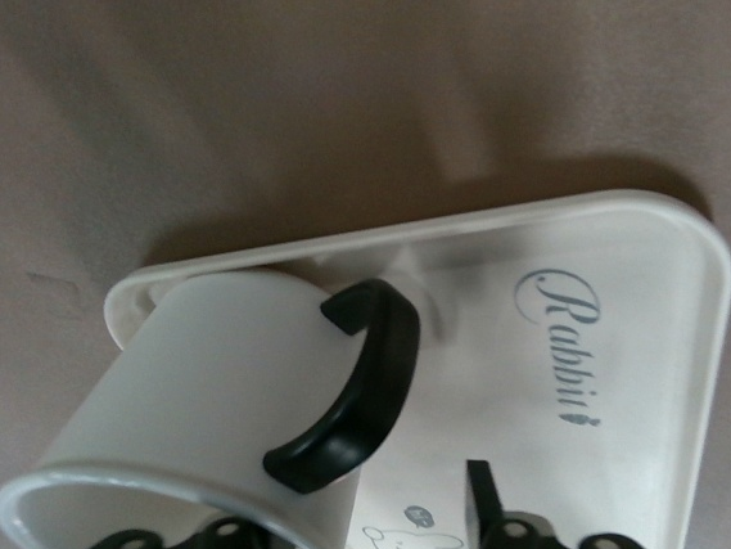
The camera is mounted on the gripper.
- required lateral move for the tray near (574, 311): Right
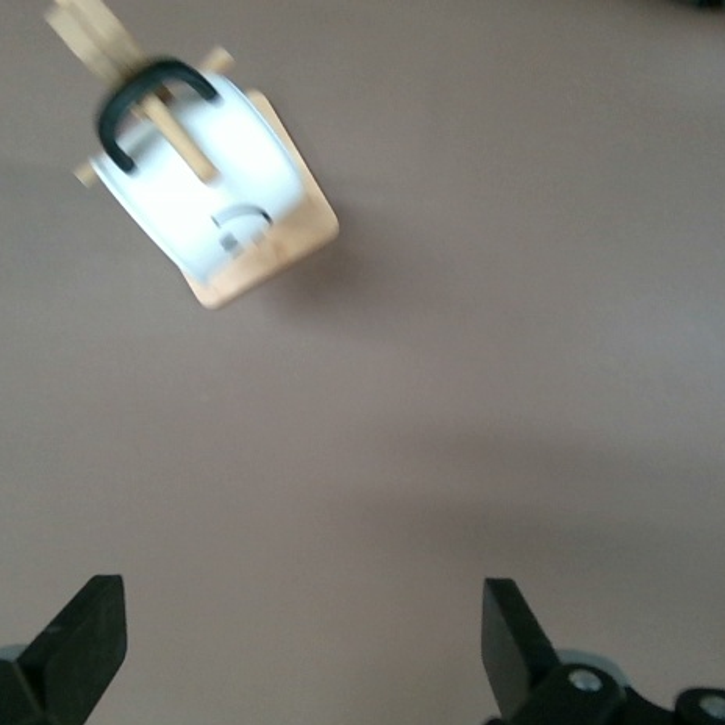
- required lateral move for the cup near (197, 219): Left
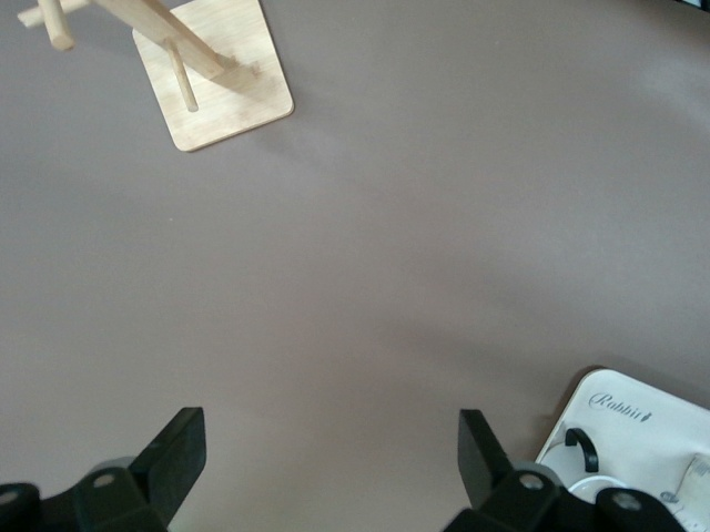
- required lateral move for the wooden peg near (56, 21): Left
